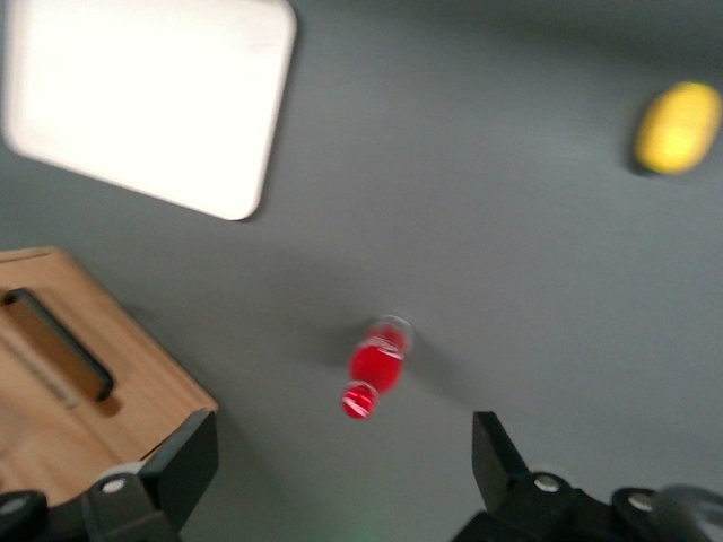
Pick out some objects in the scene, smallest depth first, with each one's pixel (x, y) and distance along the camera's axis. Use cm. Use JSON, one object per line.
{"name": "yellow lemon", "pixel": [679, 128], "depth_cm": 41.9}
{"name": "red bottle", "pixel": [375, 367], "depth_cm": 43.6}
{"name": "wooden box", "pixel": [85, 392], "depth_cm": 50.6}
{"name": "white tray", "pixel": [174, 101], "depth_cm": 55.6}

